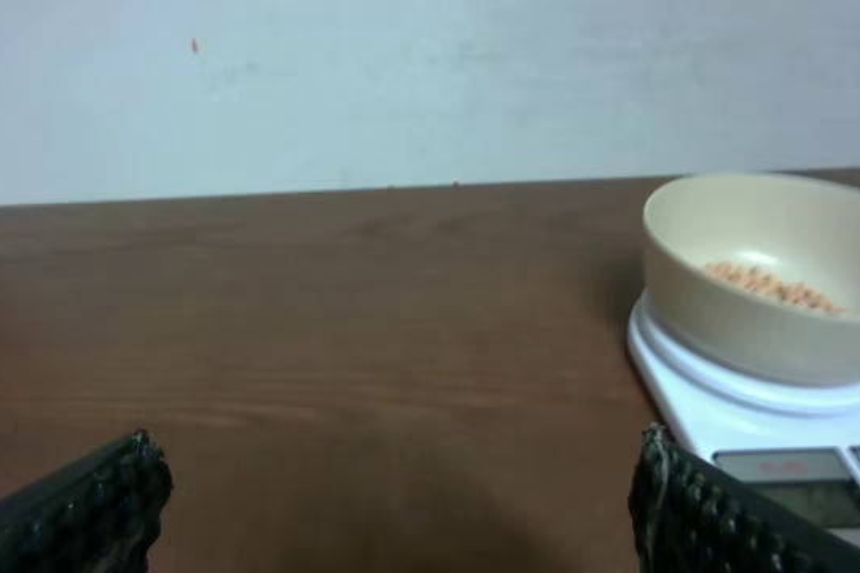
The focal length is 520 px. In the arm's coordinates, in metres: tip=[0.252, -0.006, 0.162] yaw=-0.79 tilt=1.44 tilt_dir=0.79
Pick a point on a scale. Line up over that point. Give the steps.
Scale: at (811, 443)
Going straight down, the gripper lands: below the image
Offset right in the image ≈ 0.210 m
Offset up in the image ≈ 0.121 m
Image right, in the arm's axes = (cos(yaw), sin(yaw)) = (cos(-0.79), sin(-0.79)) = (0.704, -0.710)
Image up, in the arm's axes = (-sin(yaw), cos(yaw)) = (0.710, 0.704)
Move = offset right * image right + offset up * image up = 0.210 * (0.704, -0.710) + 0.121 * (0.710, 0.704) = (0.234, -0.064) m
Goal = tip + move = (0.252, -0.006) + (0.234, -0.064) = (0.486, -0.070) m
Length of the move = sqrt(0.234^2 + (-0.064)^2) = 0.243 m
Lined up to begin with (within 0.02 m)? 0.243 >= 0.02, so no
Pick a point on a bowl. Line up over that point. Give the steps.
Bowl: at (819, 231)
Going straight down, the gripper lands: below the image
Offset right in the image ≈ 0.275 m
Offset up in the image ≈ 0.249 m
Image right, in the arm's axes = (cos(yaw), sin(yaw)) = (cos(-0.79), sin(-0.79)) = (0.704, -0.710)
Image up, in the arm's axes = (-sin(yaw), cos(yaw)) = (0.710, 0.704)
Move = offset right * image right + offset up * image up = 0.275 * (0.704, -0.710) + 0.249 * (0.710, 0.704) = (0.370, -0.020) m
Goal = tip + move = (0.252, -0.006) + (0.370, -0.020) = (0.622, -0.026) m
Length of the move = sqrt(0.370^2 + (-0.020)^2) = 0.371 m
Lined up to begin with (within 0.02 m)? 0.371 >= 0.02, so no
